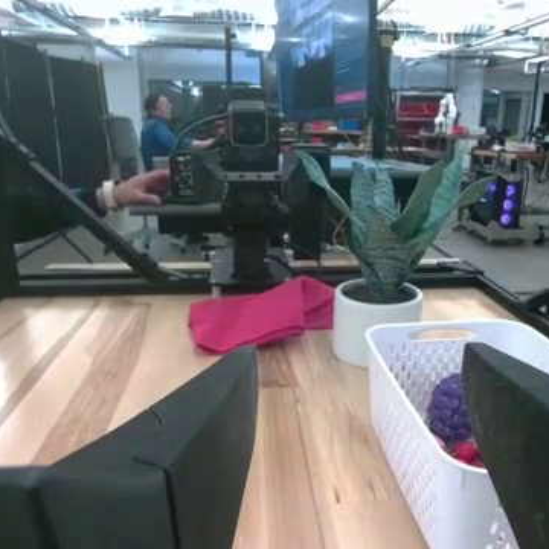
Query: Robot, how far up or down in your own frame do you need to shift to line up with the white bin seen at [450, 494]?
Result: 14.7 centimetres down
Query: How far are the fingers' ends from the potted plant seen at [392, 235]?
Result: 38.7 centimetres
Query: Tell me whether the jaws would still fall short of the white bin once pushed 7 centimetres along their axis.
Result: yes
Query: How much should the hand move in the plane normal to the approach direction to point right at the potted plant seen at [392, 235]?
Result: 6.5 centimetres right, 7.7 centimetres down
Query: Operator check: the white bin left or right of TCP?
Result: right
